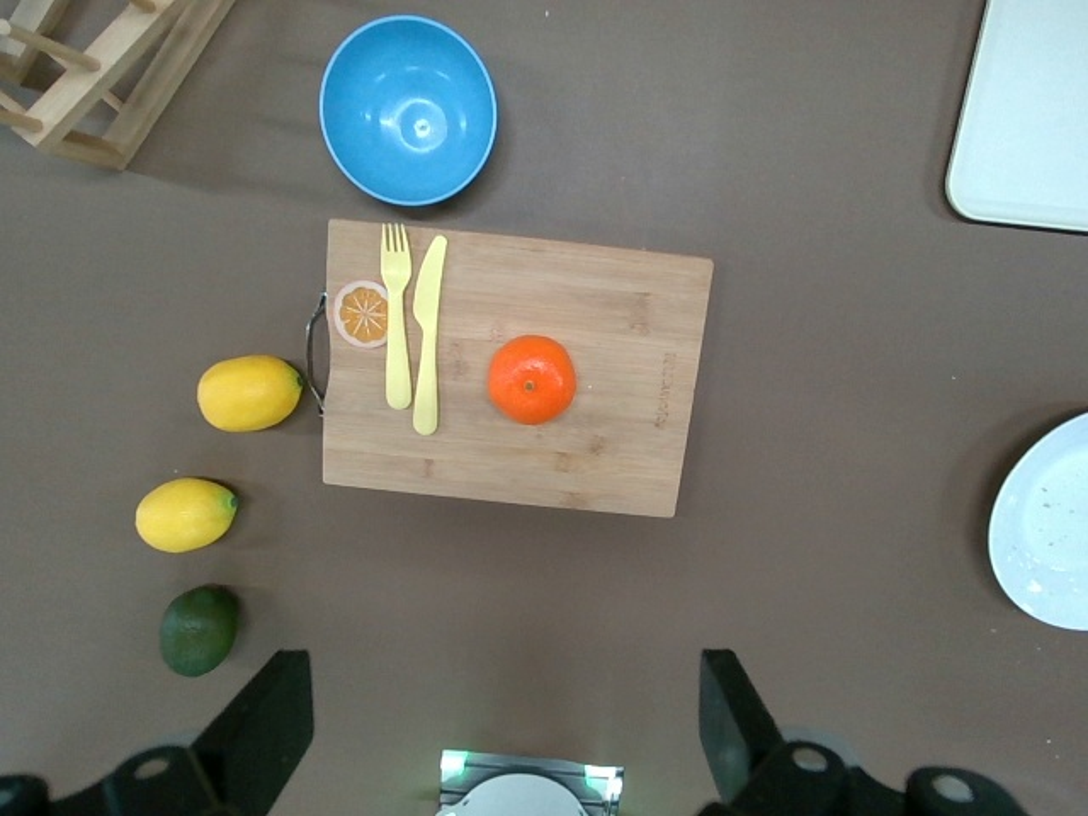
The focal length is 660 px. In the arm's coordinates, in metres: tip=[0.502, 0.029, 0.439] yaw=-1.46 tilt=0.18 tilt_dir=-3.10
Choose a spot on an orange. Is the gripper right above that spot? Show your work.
Orange: at (531, 378)
Spot straight below the gripper: (542, 367)
Gap right in the picture: about -0.009 m
Gap up in the picture: about -0.008 m
Picture right, in the arm's axes = (cos(yaw), sin(yaw)) = (cos(-1.46), sin(-1.46)) = (0.111, -0.994)
Picture up, in the arm's axes = (-sin(yaw), cos(yaw)) = (0.994, 0.111)
Move = gap right * picture right + gap up * picture up = -0.009 * (0.111, -0.994) + (-0.008) * (0.994, 0.111) = (-0.009, 0.008) m
New position = tip + move = (0.502, 0.029) + (-0.009, 0.008) = (0.493, 0.037) m
Length of the move = sqrt((-0.009)^2 + 0.008^2) = 0.012 m
Lined up (within 0.02 m)? 0.012 < 0.02, so yes
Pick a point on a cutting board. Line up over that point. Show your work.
Cutting board: at (624, 310)
Spot straight below the gripper: (542, 367)
Gap right in the picture: about 0.071 m
Gap up in the picture: about 0.038 m
Picture right, in the arm's axes = (cos(yaw), sin(yaw)) = (cos(-1.46), sin(-1.46)) = (0.111, -0.994)
Picture up, in the arm's axes = (-sin(yaw), cos(yaw)) = (0.994, 0.111)
Move = gap right * picture right + gap up * picture up = 0.071 * (0.111, -0.994) + 0.038 * (0.994, 0.111) = (0.046, -0.066) m
New position = tip + move = (0.502, 0.029) + (0.046, -0.066) = (0.548, -0.037) m
Length of the move = sqrt(0.046^2 + (-0.066)^2) = 0.080 m
Lined up before moving (within 0.02 m)? 0.080 >= 0.02, so no
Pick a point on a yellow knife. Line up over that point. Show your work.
Yellow knife: at (429, 284)
Spot straight below the gripper: (542, 367)
Gap right in the picture: about -0.098 m
Gap up in the picture: about 0.063 m
Picture right, in the arm's axes = (cos(yaw), sin(yaw)) = (cos(-1.46), sin(-1.46)) = (0.111, -0.994)
Picture up, in the arm's axes = (-sin(yaw), cos(yaw)) = (0.994, 0.111)
Move = gap right * picture right + gap up * picture up = -0.098 * (0.111, -0.994) + 0.063 * (0.994, 0.111) = (0.052, 0.104) m
New position = tip + move = (0.502, 0.029) + (0.052, 0.104) = (0.554, 0.133) m
Length of the move = sqrt(0.052^2 + 0.104^2) = 0.116 m
Lined up before moving (within 0.02 m)? 0.116 >= 0.02, so no
